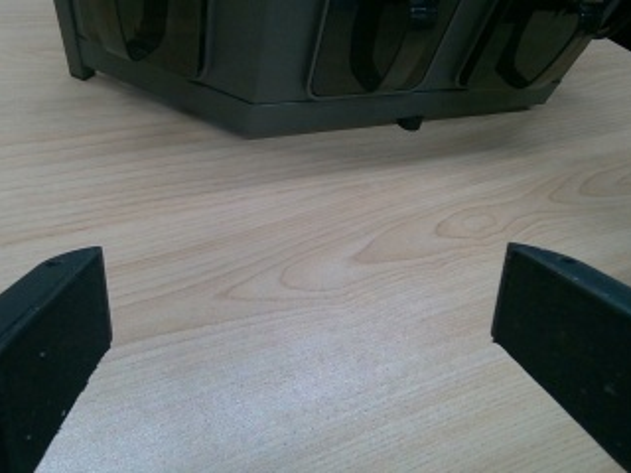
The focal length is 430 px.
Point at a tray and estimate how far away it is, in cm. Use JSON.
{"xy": [312, 60], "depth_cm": 21.5}
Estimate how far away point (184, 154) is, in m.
0.233
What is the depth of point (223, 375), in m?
0.154
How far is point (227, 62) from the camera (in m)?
0.218
